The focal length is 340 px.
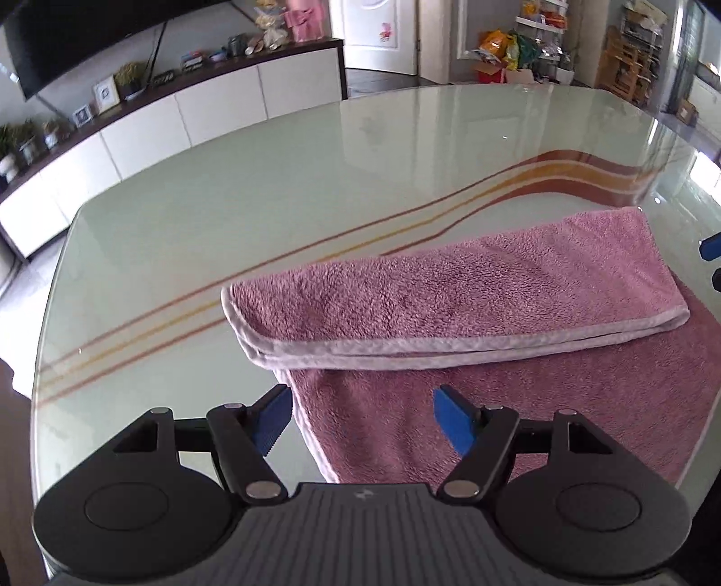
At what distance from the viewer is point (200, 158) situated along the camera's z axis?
0.42 metres

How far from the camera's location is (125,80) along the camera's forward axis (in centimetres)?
103.6

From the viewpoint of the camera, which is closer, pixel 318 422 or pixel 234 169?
pixel 318 422

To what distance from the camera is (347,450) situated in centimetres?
17.8

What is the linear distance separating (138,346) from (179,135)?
1.45 meters

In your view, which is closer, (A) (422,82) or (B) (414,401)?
(B) (414,401)

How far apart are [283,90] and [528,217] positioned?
1459 mm

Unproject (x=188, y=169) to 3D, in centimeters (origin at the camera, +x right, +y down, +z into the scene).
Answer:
(-25.2, -20.5, 40.6)

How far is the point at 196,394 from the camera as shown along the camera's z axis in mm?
213

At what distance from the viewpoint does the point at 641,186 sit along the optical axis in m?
0.35

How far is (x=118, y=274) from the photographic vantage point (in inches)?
11.49

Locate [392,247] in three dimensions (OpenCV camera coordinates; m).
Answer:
(0.022, -0.055, 0.283)

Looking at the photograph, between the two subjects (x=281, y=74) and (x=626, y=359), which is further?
(x=281, y=74)

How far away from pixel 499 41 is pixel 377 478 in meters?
2.46

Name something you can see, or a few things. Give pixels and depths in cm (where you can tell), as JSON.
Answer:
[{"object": "glass table", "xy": [271, 203]}, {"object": "pink towel", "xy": [451, 293]}, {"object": "white sideboard", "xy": [180, 113], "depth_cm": 114.9}]

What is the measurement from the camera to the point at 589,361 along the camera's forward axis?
191mm

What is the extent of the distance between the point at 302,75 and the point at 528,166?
1374mm

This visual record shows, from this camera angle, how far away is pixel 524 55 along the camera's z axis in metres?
1.59
